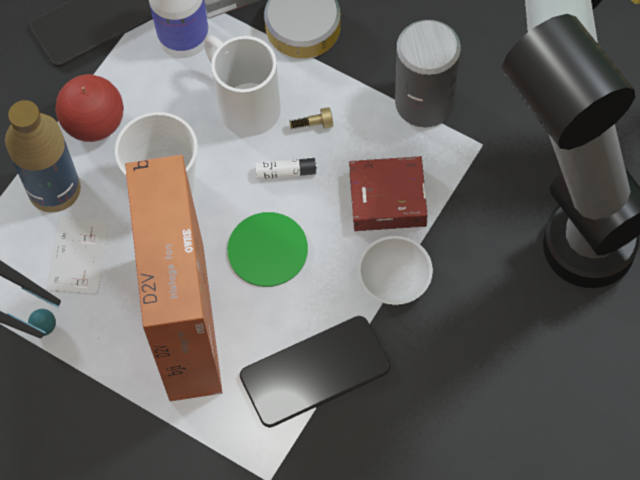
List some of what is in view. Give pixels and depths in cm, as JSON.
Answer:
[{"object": "can", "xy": [302, 26], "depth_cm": 172.7}, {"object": "bolt", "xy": [314, 120], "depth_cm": 169.8}]

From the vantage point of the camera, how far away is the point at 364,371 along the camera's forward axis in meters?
1.58

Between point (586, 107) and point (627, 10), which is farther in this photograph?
point (627, 10)

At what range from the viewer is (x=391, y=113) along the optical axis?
171.7 cm

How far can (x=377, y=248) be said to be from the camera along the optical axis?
1.63 meters

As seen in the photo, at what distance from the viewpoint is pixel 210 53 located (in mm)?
1703

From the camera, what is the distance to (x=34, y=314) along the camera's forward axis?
5.247 ft

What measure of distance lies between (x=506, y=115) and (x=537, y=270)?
0.19m

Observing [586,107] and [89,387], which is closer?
[586,107]

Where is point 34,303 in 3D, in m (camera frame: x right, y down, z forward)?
(-0.300, 0.067, 1.634)

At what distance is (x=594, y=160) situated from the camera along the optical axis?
4.417ft

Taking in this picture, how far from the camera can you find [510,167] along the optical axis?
1.69 metres

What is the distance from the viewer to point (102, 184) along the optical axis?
1691 millimetres

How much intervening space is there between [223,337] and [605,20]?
568 mm

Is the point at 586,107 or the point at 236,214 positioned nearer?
the point at 586,107

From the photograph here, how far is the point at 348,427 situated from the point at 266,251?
0.21 metres

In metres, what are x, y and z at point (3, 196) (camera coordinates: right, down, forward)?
(-0.343, -0.047, 1.688)

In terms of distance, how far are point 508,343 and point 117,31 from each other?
56.8 centimetres
